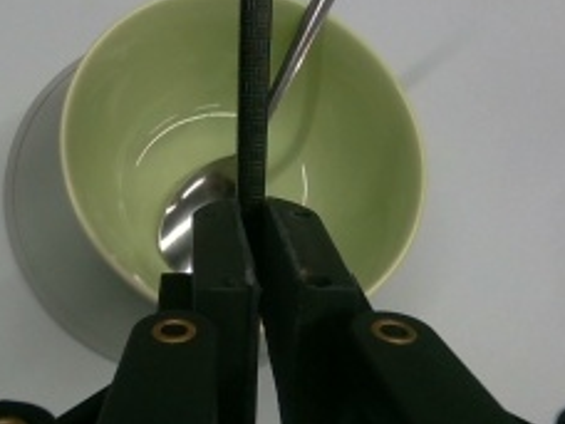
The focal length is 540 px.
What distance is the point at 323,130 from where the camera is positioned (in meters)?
0.23

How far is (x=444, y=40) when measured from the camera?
1.003 feet

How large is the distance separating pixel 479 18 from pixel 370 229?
0.18 m

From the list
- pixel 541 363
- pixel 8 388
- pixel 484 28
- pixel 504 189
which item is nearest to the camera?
pixel 8 388

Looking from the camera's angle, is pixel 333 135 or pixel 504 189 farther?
pixel 504 189

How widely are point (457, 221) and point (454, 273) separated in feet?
0.09

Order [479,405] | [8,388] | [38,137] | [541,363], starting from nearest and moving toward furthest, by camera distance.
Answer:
1. [479,405]
2. [8,388]
3. [38,137]
4. [541,363]

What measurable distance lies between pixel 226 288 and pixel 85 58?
0.394 ft

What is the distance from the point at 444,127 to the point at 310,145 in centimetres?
9.0

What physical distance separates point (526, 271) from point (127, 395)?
0.832ft

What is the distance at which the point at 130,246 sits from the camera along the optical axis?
202 mm

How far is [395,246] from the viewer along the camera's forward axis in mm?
182

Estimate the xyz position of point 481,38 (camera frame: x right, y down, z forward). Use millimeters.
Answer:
(108, -96, 314)

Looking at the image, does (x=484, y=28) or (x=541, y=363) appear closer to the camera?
(x=541, y=363)

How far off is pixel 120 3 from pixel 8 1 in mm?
53

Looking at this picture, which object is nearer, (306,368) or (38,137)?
(306,368)

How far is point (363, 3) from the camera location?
0.30 m

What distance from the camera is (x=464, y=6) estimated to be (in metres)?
0.32

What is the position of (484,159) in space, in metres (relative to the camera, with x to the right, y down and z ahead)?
(0.100, -0.026, 0.289)

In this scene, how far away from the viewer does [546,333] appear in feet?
0.88

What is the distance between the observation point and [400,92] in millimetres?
197

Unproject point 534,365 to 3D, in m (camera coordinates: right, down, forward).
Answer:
(0.112, 0.069, 0.261)

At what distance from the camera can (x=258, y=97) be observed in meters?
0.10
